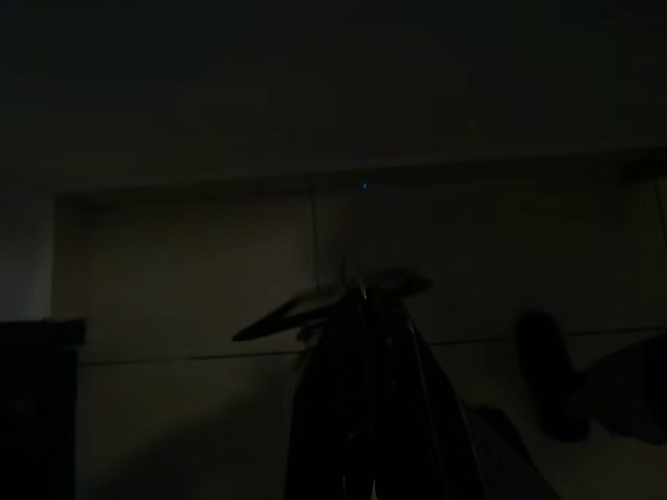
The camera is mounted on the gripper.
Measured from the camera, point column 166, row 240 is 75.5 centimeters away.
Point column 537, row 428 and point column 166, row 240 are 67.3 centimeters apart.
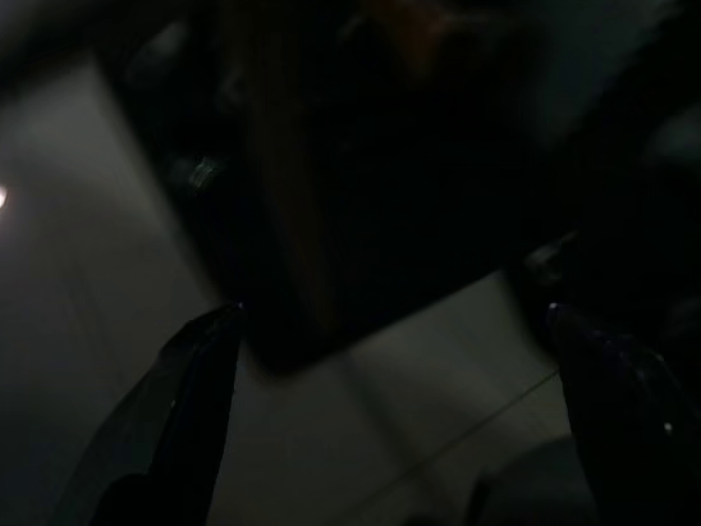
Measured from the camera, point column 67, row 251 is 85.0 centimeters away.
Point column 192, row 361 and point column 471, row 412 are 84.4 centimeters apart.
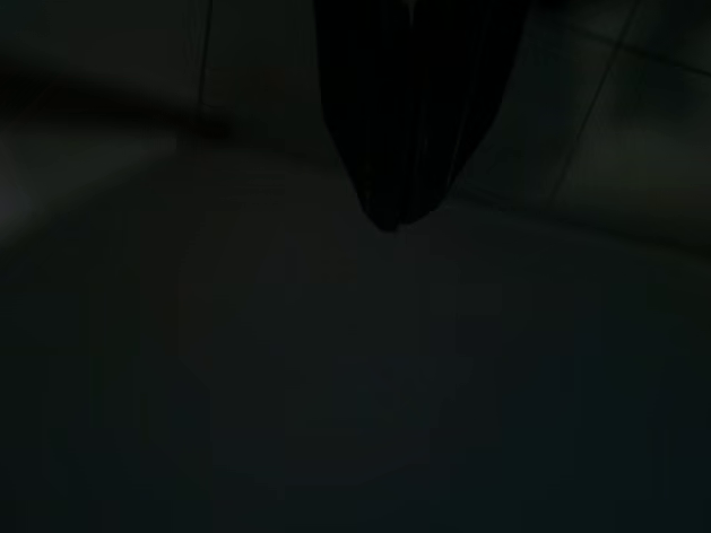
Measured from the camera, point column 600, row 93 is 69.3 centimeters away.
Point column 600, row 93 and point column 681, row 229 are 34.6 centimeters apart.
